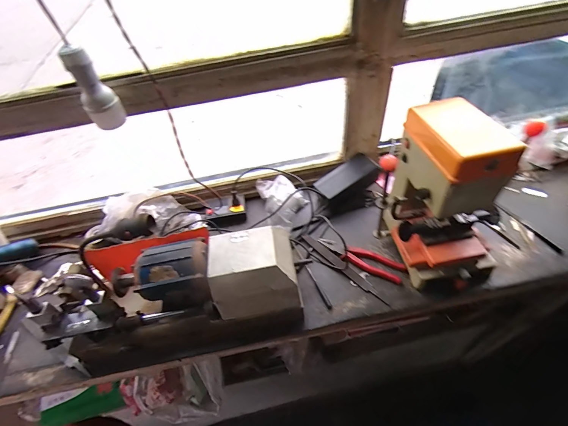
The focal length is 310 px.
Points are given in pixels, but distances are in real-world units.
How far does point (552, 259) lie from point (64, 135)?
3.371ft

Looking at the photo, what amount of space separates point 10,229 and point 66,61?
1.415 ft

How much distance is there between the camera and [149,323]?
555 mm

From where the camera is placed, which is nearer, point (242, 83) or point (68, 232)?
point (242, 83)

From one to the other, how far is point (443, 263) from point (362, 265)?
0.502 feet

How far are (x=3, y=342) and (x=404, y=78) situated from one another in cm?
151.3

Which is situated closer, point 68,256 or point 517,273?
point 517,273

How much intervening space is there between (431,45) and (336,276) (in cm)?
50.3

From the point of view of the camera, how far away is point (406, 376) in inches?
40.16

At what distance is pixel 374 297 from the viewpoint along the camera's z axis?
607mm

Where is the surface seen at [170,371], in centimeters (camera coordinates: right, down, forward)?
(-30.1, 42.2, 80.9)

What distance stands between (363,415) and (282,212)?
791 mm

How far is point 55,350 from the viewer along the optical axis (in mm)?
567

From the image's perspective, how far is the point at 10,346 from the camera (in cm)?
59.2

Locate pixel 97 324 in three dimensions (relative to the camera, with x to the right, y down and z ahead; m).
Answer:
(-0.321, 0.192, 0.526)

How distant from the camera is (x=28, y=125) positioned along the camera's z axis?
61.6 cm

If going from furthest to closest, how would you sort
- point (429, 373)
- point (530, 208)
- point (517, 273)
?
point (429, 373), point (530, 208), point (517, 273)

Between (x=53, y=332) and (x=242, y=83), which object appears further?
(x=242, y=83)

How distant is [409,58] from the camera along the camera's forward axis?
0.618 m

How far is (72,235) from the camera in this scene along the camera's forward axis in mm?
772

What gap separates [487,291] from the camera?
602 millimetres

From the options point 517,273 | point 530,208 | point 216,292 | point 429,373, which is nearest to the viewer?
point 216,292

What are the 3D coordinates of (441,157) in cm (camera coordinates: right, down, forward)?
(24.2, -8.5, 47.1)
